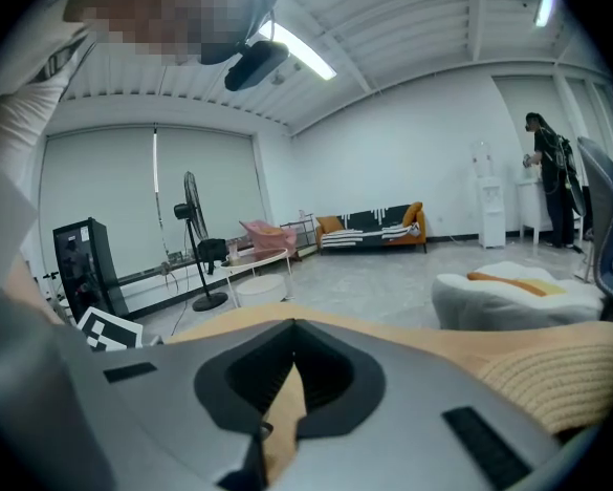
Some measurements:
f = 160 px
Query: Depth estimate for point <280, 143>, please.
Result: About 2.95m
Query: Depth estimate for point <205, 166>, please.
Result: About 2.06m
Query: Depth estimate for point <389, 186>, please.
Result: About 2.42m
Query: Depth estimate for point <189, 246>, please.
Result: About 1.93m
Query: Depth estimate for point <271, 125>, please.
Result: About 2.74m
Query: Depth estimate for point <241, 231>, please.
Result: About 2.57m
